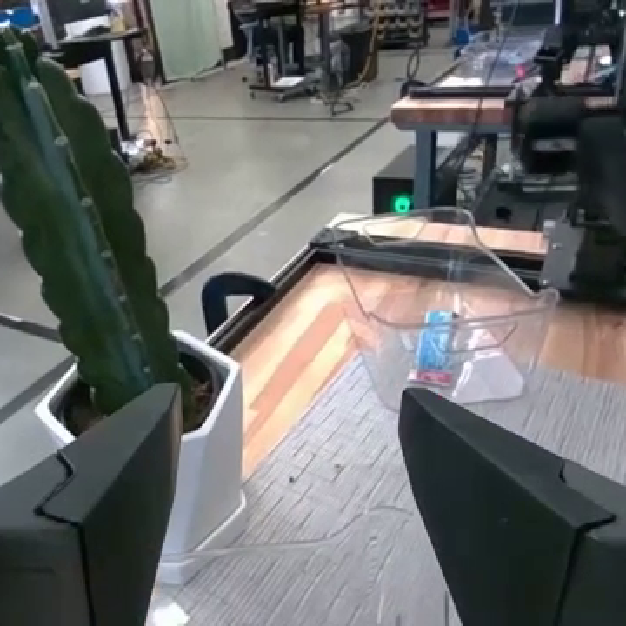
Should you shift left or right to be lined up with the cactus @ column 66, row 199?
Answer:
left
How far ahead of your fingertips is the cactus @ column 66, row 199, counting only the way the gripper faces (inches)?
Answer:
about 7.8 in
